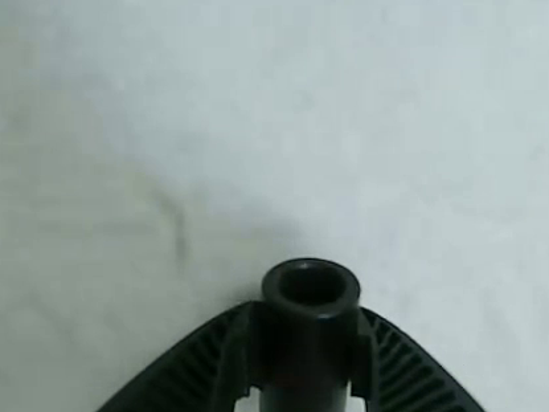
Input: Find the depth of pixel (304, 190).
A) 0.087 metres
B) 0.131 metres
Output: B
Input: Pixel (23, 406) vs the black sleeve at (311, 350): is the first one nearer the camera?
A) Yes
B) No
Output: B
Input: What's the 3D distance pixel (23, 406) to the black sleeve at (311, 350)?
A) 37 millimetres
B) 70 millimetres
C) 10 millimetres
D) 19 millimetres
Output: B
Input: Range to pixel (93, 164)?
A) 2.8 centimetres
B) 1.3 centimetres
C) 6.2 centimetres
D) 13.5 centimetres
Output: D
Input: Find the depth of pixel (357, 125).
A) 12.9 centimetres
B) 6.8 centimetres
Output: A
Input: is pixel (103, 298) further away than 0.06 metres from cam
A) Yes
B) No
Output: A
